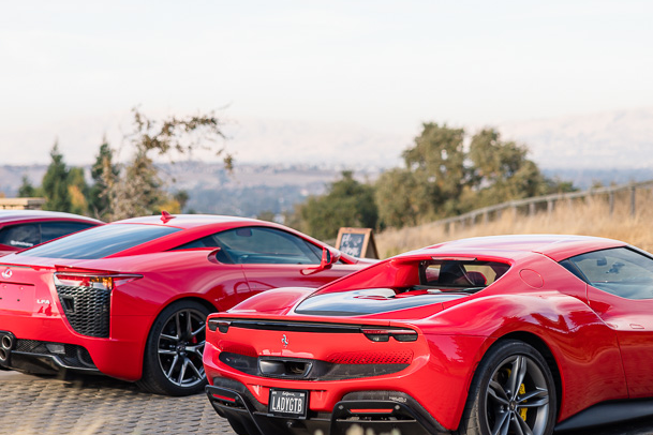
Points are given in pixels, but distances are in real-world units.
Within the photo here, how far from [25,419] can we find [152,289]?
135 centimetres

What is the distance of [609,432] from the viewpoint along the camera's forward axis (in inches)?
273

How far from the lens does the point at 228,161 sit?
21.9 metres

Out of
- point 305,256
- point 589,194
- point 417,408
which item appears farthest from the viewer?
point 589,194

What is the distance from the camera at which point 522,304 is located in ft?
19.9

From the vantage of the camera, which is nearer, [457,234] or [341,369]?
[341,369]

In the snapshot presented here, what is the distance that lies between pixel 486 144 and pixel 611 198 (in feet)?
97.0

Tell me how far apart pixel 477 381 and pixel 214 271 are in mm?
3448

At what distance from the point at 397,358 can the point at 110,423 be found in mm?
2636

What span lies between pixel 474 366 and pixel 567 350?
79 cm

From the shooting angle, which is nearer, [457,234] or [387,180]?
[457,234]

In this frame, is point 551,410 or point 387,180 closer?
point 551,410

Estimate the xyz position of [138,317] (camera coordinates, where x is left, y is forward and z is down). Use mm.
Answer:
(1446, 7941, 772)

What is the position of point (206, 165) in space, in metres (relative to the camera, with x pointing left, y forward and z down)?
(2.59, 22.16, -1.12)

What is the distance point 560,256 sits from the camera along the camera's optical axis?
6.74 metres

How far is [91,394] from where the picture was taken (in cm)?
846

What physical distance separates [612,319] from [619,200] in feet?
70.3

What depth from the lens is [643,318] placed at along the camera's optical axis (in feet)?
22.1

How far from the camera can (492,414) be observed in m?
5.86

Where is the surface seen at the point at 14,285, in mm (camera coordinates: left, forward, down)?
(2500, 8233, 546)

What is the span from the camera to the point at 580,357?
6235mm

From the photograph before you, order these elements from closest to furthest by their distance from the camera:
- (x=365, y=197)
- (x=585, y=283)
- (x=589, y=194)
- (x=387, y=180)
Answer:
1. (x=585, y=283)
2. (x=589, y=194)
3. (x=387, y=180)
4. (x=365, y=197)

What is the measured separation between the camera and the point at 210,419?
753 centimetres
